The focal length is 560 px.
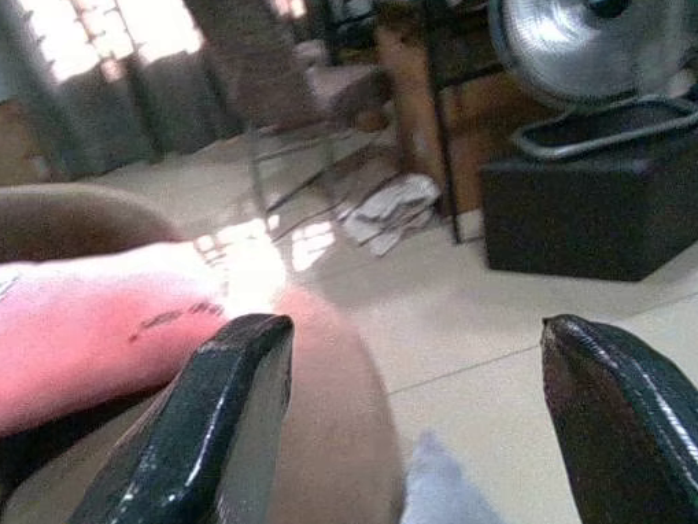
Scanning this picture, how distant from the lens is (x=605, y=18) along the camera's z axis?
1.12 m

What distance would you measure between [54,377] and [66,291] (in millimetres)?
120

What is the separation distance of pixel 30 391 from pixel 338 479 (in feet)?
1.21

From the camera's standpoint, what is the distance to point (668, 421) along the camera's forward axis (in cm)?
6.4

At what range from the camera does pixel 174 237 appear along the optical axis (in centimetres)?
97.9

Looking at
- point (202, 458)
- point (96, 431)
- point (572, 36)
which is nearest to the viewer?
point (202, 458)

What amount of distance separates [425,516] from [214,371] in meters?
0.56

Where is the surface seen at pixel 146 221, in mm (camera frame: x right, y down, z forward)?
(-343, -68, 968)

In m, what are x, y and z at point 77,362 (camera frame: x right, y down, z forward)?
(-0.327, 0.122, 0.685)

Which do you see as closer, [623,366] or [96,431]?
[623,366]

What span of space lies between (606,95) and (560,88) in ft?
0.33

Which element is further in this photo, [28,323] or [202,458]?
[28,323]

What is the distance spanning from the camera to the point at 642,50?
1.14 metres

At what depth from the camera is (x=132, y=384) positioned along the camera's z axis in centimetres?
72.6

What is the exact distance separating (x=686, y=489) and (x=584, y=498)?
1.06 inches

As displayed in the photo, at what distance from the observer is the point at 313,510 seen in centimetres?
56.6

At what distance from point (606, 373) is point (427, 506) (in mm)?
564

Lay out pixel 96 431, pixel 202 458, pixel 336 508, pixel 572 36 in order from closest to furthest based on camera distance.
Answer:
pixel 202 458, pixel 336 508, pixel 96 431, pixel 572 36

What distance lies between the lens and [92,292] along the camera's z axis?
0.74m

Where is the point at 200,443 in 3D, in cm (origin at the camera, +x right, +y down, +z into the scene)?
(-1.7, 2.0, 6.3)

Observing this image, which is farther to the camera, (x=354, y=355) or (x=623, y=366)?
(x=354, y=355)

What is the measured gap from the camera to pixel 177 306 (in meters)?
0.76

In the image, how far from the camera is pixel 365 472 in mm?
609
